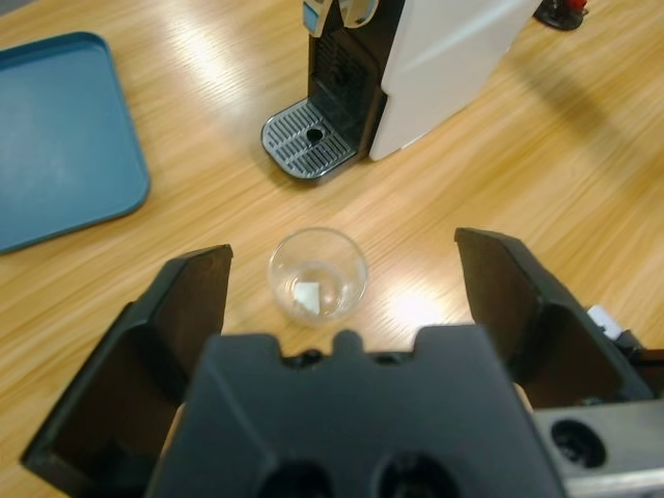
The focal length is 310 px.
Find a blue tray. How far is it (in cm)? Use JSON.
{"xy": [73, 165], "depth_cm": 29.8}
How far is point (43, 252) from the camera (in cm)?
27.4
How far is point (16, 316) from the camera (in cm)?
25.7
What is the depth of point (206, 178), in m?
0.32
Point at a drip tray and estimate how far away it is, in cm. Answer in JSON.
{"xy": [301, 139], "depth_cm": 31.7}
